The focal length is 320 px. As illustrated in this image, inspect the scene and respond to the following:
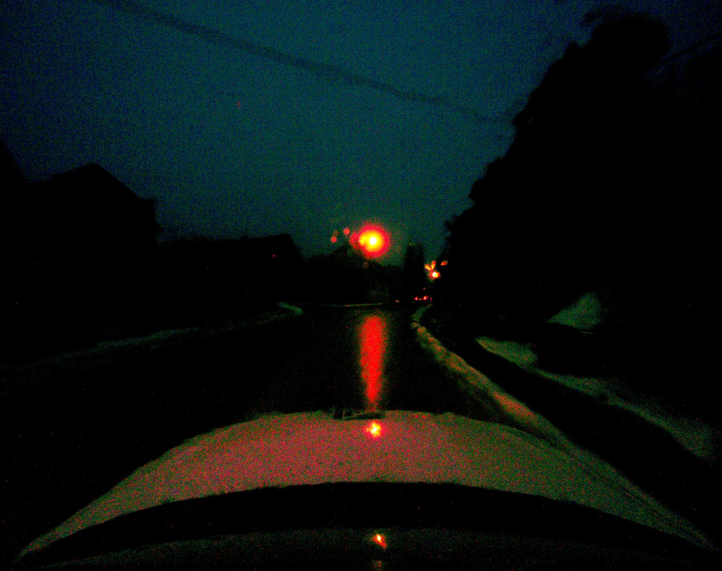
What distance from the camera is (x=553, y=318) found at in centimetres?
644

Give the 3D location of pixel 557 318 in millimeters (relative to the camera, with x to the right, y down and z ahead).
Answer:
(3875, 643, 6350)

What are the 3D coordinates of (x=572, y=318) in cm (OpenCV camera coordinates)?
(392, 60, 597)

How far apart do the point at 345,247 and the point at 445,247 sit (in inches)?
1623

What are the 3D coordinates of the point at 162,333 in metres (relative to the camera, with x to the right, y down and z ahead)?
(-6.65, 1.58, 10.52)

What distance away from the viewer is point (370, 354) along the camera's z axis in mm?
7816

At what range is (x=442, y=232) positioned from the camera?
11121 mm

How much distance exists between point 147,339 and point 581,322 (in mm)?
11078

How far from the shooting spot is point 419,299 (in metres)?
47.2

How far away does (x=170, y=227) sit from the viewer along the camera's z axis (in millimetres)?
12611

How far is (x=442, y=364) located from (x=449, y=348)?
5.36 ft

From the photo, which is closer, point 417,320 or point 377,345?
point 377,345

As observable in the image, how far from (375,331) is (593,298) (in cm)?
855

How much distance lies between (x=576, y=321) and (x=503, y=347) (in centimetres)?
265

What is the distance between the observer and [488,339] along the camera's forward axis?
9409mm

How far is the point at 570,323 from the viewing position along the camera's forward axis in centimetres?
582

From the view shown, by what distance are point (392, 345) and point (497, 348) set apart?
2.85 meters

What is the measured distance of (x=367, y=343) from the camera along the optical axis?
31.9ft

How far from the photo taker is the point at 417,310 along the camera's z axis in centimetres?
2675
